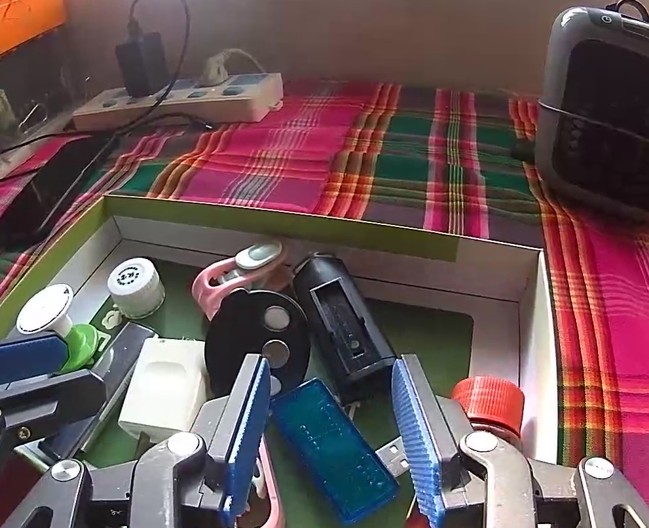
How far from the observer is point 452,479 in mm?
71

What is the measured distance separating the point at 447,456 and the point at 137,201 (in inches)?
8.13

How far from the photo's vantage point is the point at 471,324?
0.173 m

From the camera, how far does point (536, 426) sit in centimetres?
11.8

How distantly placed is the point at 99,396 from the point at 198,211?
10.8 cm

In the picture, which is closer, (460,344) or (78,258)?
(460,344)

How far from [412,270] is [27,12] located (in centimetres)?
58.7

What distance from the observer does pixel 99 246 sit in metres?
0.221

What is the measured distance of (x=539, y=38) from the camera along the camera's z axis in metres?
0.321

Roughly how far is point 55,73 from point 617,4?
69.4 centimetres

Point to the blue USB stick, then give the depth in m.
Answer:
(331, 451), 0.125 m

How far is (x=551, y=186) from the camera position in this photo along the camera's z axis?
0.807 ft

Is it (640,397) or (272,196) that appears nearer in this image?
(640,397)

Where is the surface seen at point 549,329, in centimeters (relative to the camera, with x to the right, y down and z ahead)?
(8.1, 2.4, 12.8)

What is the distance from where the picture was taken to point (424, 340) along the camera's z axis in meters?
0.171

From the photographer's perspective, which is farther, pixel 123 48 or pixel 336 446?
pixel 123 48

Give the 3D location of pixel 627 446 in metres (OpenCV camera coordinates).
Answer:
(0.128, 0.077, 0.122)

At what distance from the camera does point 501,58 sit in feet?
1.153
